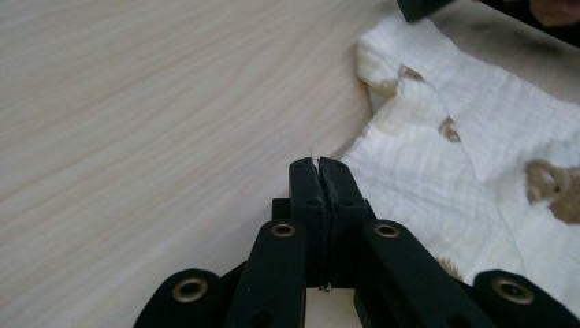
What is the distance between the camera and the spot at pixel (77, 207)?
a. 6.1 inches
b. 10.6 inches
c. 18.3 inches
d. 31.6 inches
a
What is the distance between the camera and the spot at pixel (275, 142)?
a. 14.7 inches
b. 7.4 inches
b
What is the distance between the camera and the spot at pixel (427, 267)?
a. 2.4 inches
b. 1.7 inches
a
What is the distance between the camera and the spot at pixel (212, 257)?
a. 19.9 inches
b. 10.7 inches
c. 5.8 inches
c
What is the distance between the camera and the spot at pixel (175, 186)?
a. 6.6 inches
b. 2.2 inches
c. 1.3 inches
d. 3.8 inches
a
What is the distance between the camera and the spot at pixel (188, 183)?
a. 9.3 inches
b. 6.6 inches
b
